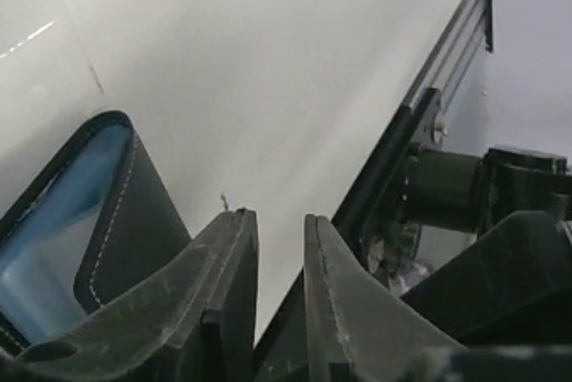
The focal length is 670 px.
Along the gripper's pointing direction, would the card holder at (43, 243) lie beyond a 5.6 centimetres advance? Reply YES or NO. NO
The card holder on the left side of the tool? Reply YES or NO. YES
